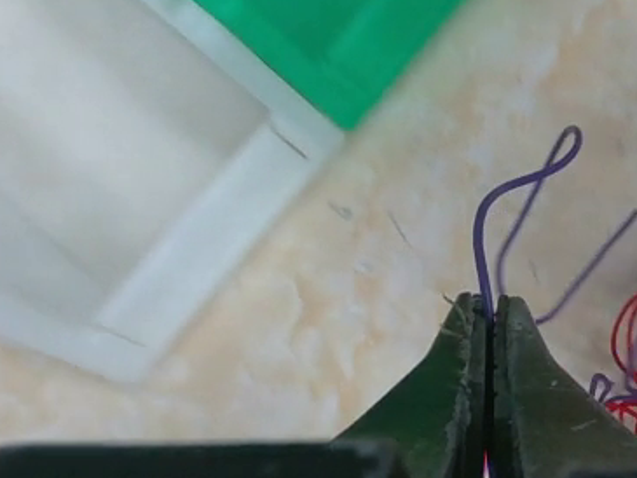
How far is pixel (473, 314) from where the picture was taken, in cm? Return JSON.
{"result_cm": 12.8}
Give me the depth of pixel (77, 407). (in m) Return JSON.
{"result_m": 0.333}
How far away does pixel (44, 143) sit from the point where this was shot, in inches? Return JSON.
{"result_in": 13.5}
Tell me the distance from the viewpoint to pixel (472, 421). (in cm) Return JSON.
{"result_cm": 8.5}
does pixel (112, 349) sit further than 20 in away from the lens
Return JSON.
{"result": false}
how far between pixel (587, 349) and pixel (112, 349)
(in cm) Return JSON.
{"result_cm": 17.5}
